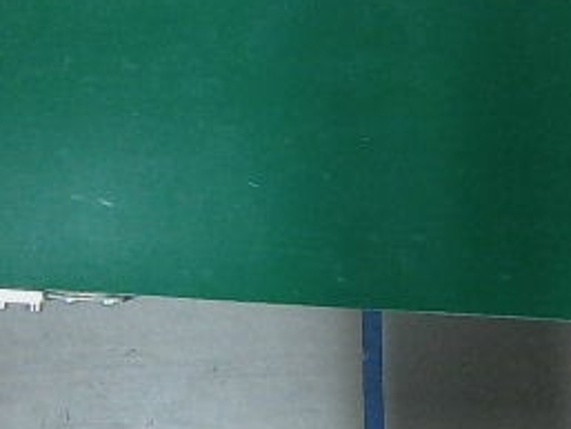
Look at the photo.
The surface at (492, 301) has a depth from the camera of 44 centimeters.
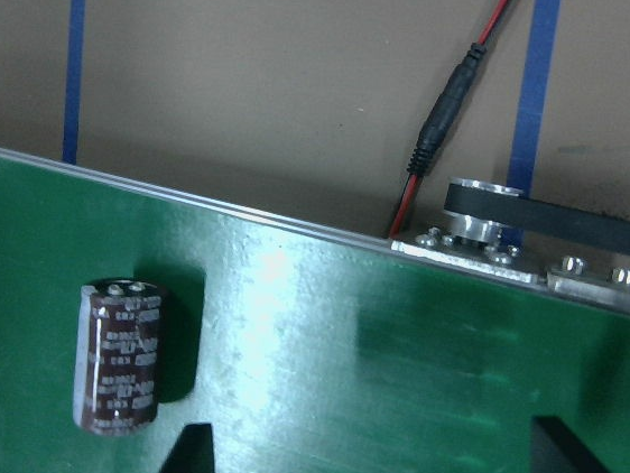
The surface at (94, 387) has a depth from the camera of 19 centimeters.
